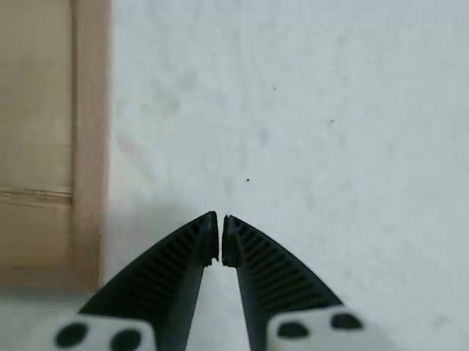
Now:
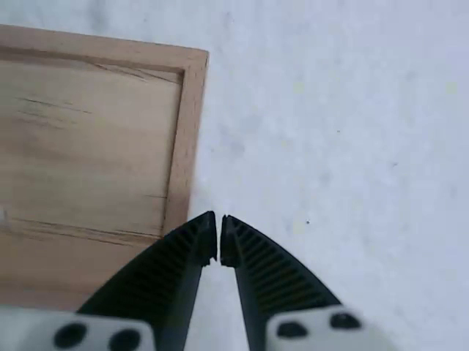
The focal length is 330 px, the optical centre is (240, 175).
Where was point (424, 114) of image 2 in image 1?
[355, 76]
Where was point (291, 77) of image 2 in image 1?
[225, 37]
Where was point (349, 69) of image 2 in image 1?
[282, 33]
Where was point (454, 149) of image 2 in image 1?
[386, 109]
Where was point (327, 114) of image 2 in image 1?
[263, 73]
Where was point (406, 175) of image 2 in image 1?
[342, 134]
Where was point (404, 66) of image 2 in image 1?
[334, 31]
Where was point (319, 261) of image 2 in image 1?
[260, 221]
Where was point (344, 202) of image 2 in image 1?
[283, 160]
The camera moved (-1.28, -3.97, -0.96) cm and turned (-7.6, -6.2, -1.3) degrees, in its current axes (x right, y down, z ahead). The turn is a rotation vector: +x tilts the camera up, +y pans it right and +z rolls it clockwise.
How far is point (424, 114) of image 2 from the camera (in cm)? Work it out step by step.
Match in image 1: (355, 76)
Lens distortion: small
Corrected for the turn = (355, 76) rotated by (7.6, 6.2, 1.3) degrees = (407, 23)
Parallax in y = 23 - 114 = -91 px
Pixels from centre = 23 - 175 = -152 px
Depth = (focal length · move down - pixels from centre · move ahead) / parallax = (330 · (-3.97) - (-152) · (-0.96)) / (-91) = (-1310.1 - 145.92) / (-91) = -1456.02 / (-91) = 16.0 cm
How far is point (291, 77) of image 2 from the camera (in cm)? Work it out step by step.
Match in image 1: (225, 37)
Lens distortion: small
Corrected for the turn = (225, 37) rotated by (7.6, 6.2, 1.3) degrees = (265, -18)
Parallax in y = -18 - 77 = -95 px
Pixels from centre = -18 - 175 = -193 px
Depth = (focal length · move down - pixels from centre · move ahead) / parallax = (330 · (-3.97) - (-193) · (-0.96)) / (-95) = (-1310.1 - 185.28) / (-95) = -1495.38 / (-95) = 15.7 cm
